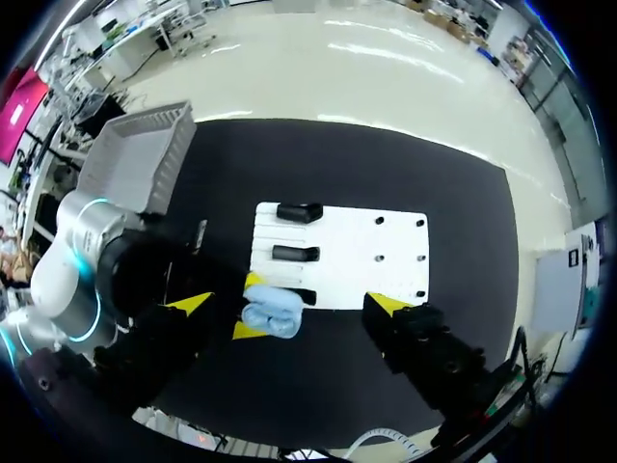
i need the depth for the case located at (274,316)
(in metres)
0.155 m or so.

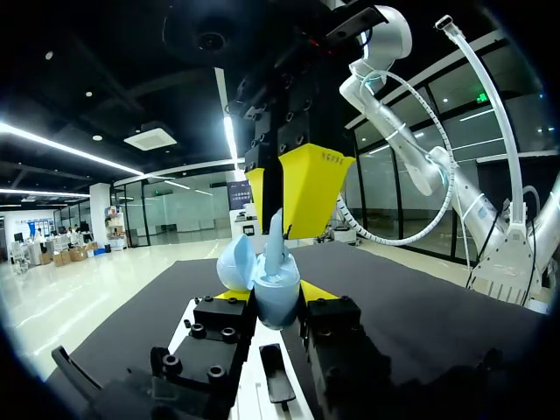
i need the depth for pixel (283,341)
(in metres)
0.195 m or so.

